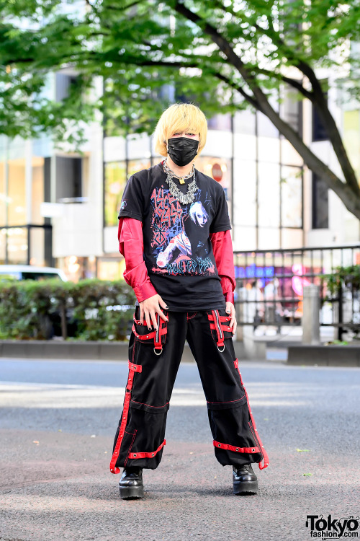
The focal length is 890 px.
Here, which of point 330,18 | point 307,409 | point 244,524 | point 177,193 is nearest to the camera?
point 244,524

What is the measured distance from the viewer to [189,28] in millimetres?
15594

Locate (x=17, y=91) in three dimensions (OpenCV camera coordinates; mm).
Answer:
(-3411, -3743, 18594)

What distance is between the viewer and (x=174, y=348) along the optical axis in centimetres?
416

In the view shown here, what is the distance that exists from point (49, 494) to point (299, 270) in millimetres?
10397

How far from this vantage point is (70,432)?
670 centimetres

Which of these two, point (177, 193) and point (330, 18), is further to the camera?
point (330, 18)

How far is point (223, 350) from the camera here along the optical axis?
4160mm

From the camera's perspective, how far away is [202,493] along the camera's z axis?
428 centimetres

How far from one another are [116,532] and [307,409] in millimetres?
4391

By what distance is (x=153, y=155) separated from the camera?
37.1 m

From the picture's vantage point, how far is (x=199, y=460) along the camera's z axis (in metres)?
5.25

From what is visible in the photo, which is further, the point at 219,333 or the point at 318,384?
the point at 318,384

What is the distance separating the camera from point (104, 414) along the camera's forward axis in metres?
7.66

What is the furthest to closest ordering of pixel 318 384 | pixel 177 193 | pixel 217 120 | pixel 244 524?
pixel 217 120 > pixel 318 384 > pixel 177 193 > pixel 244 524

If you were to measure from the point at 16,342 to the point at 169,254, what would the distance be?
1198 cm

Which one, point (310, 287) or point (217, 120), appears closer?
point (310, 287)

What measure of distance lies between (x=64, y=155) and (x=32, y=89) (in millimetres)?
24618

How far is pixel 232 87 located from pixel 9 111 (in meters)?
4.40

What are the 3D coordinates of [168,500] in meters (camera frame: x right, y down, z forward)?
(-0.05, 1.07, 4.11)

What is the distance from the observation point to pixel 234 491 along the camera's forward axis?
166 inches

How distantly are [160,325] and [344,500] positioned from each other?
116cm

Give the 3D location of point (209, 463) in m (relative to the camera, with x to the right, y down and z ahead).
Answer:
(0.17, 1.12, 5.14)
